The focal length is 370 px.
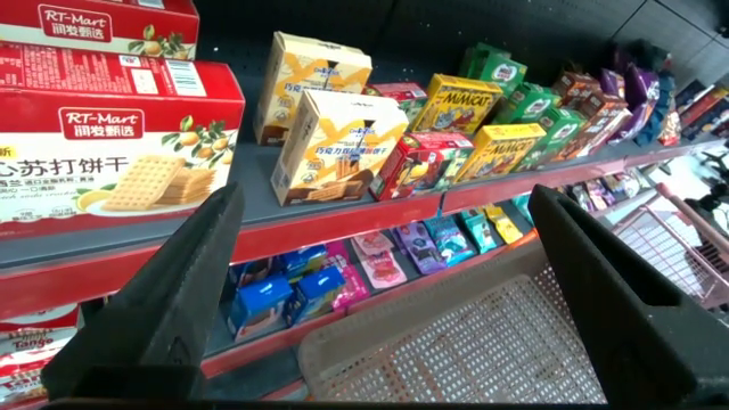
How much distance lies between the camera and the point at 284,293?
712mm

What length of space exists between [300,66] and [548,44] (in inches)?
30.30

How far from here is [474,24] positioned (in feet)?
2.454

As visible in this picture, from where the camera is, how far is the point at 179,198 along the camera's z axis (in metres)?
0.370

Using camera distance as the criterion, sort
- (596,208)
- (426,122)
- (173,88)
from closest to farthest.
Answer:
(173,88) → (426,122) → (596,208)

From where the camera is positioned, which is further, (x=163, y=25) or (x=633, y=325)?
(x=163, y=25)

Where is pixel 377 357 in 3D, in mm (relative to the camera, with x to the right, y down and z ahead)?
(25, 222, 538)

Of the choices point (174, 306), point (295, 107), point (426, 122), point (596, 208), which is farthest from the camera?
point (596, 208)

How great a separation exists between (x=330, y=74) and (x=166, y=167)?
0.743 ft

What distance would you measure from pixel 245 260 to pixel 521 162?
0.544 meters

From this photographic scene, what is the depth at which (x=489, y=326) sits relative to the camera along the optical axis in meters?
0.658

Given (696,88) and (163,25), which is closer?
(163,25)

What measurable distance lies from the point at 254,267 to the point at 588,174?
0.861 m

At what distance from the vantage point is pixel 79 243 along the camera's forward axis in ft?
1.087

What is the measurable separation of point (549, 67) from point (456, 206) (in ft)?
2.046

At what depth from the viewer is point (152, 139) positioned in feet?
0.984

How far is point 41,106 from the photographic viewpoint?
0.240 meters

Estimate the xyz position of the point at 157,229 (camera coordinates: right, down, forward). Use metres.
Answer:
(-0.202, 0.026, 0.371)

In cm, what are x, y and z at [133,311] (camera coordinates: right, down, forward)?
(-4.4, 2.1, 7.2)

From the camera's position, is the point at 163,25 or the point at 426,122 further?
the point at 426,122

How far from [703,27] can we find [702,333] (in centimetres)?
179.3

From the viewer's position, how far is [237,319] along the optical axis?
70.9 centimetres

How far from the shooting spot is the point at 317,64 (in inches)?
17.55
